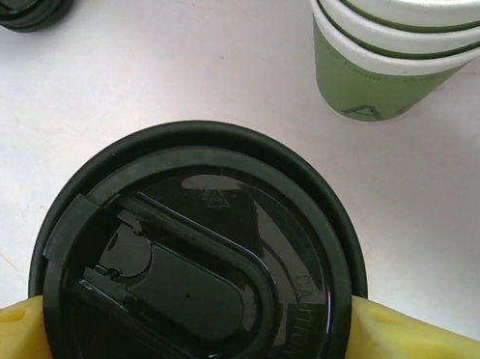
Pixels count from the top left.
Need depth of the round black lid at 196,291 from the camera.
87 millimeters
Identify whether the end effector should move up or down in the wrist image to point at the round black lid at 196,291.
up
